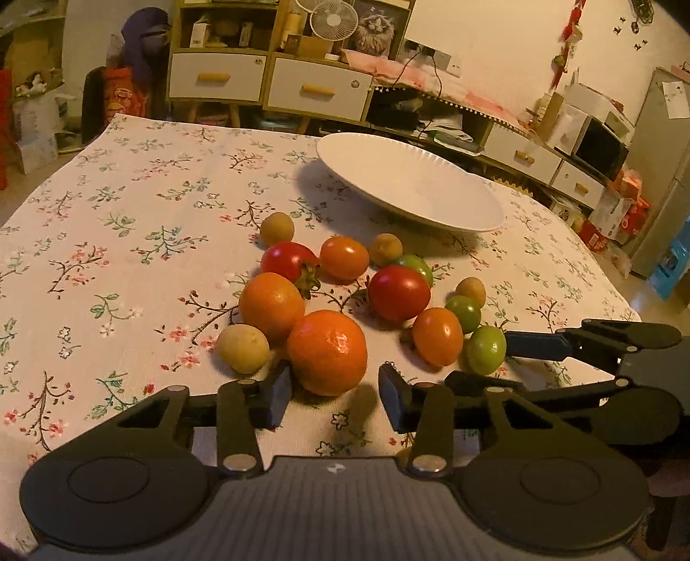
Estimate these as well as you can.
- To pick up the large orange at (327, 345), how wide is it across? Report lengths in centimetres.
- I'd estimate 3.5 centimetres.
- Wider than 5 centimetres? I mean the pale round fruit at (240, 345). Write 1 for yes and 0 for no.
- 0
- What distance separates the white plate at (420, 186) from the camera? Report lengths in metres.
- It's roughly 0.364 metres from the lens.
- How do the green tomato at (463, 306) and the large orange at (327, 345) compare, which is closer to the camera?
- The large orange, I think.
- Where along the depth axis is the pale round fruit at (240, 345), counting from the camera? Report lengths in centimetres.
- Close to 15.1 centimetres.
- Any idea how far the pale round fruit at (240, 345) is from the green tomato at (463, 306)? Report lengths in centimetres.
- Somewhere around 14.4 centimetres.
